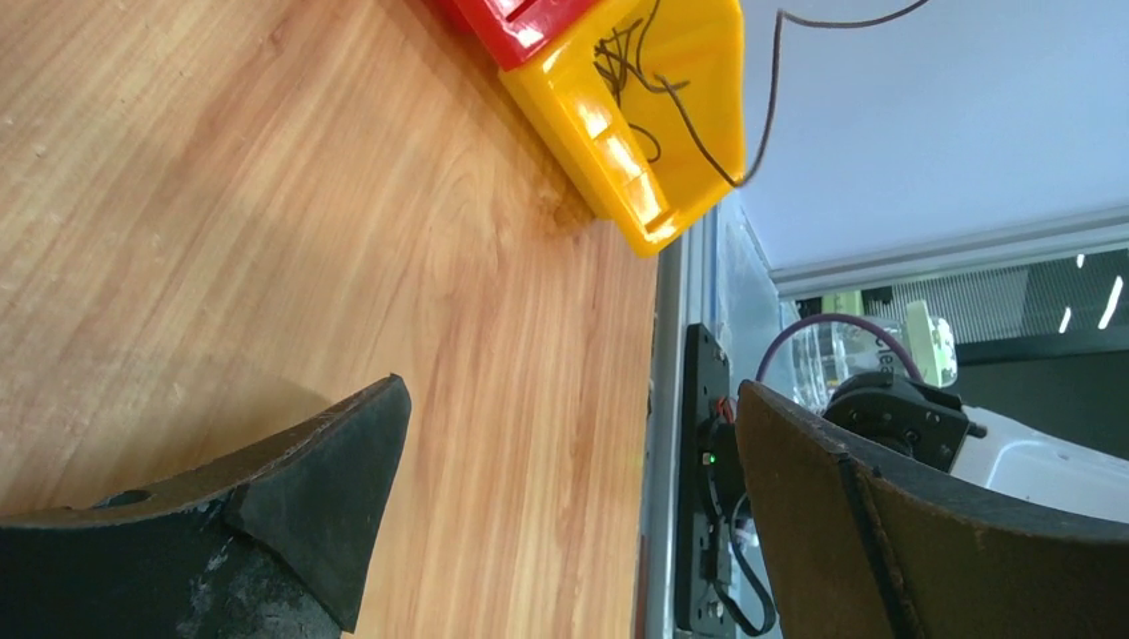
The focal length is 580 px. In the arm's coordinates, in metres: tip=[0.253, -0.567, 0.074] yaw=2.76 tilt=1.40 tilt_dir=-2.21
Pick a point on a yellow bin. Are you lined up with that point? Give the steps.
Yellow bin: pixel (666, 120)
Where the gripper would land if lowered straight down: (407, 418)
Gap right in the image: about 0.130 m
Gap up in the image: about 0.193 m
Image right, in the arm's axes = (cos(yaw), sin(yaw)) = (cos(2.76), sin(2.76)) = (-0.928, 0.372)
Image up, in the arm's axes = (-sin(yaw), cos(yaw)) = (-0.372, -0.928)
Move = gap right * image right + gap up * image up = 0.130 * (-0.928, 0.372) + 0.193 * (-0.372, -0.928) = (-0.192, -0.131) m
Target = tip + move = (0.253, -0.567) + (-0.192, -0.131) = (0.061, -0.698) m
Length of the move = sqrt((-0.192)^2 + (-0.131)^2) = 0.232 m
Lined up (within 0.02 m)? 0.232 >= 0.02, so no
